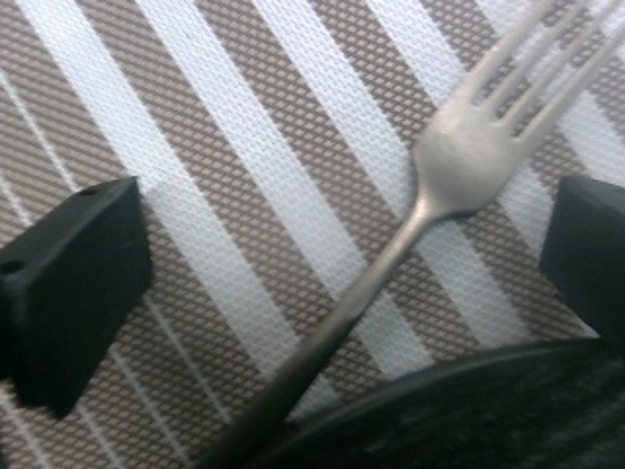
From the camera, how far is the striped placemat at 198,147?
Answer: 3.9 inches
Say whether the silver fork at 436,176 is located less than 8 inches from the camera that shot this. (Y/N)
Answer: Y
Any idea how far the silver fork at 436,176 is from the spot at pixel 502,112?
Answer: 0.9 inches
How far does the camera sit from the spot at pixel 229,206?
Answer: 3.9 inches
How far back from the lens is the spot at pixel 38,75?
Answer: 3.9 inches
